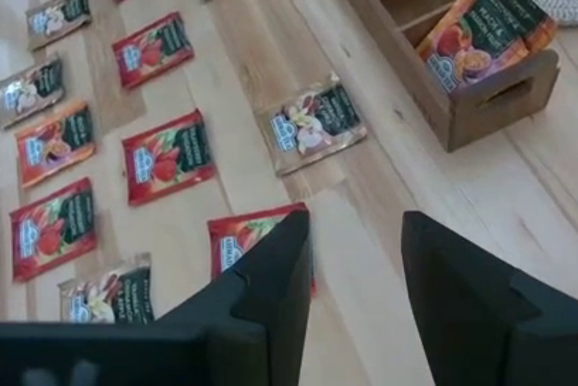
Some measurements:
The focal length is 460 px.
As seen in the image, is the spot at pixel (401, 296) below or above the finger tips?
below

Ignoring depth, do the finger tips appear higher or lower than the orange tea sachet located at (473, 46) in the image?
lower

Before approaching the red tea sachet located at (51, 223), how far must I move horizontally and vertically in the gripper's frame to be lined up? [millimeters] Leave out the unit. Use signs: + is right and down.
[-228, 136]

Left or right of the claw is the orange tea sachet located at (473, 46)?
right

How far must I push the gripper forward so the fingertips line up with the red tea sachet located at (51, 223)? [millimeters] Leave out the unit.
237

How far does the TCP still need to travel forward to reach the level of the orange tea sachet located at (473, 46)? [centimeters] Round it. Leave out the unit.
22

